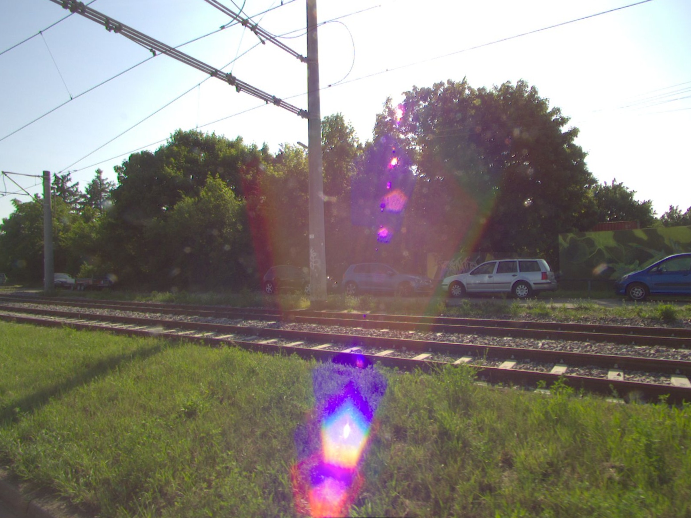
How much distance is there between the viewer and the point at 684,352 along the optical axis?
19.2 feet

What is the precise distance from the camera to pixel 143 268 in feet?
113

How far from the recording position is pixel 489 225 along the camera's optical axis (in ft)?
100

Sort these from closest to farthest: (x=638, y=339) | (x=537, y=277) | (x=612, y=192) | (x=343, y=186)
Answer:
(x=638, y=339) → (x=537, y=277) → (x=343, y=186) → (x=612, y=192)

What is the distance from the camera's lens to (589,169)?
32.3 m

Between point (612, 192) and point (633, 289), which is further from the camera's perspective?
point (612, 192)

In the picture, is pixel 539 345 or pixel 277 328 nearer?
pixel 539 345

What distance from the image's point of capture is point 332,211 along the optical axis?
23742 millimetres

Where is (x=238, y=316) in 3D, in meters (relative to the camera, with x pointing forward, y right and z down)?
(11.91, -2.96, 1.54)

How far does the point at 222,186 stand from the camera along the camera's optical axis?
2871 centimetres

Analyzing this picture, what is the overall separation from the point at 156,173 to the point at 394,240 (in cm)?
2140

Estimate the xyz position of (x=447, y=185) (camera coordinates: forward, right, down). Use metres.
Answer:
(31.79, 7.74, -5.33)

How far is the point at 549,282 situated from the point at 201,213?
67.9 ft

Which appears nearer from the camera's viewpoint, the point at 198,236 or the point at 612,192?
the point at 198,236

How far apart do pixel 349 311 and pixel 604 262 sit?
16.8 metres

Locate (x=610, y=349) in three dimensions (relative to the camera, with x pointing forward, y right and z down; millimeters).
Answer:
(6037, 3917, 1286)

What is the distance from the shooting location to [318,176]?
13.6 meters

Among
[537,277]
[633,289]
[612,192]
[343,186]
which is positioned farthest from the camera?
[612,192]

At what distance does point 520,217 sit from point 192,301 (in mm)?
22318

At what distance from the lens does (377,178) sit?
910 inches

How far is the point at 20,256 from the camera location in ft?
168

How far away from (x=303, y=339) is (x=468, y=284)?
10.0 metres

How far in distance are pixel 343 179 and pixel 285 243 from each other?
15.8 ft
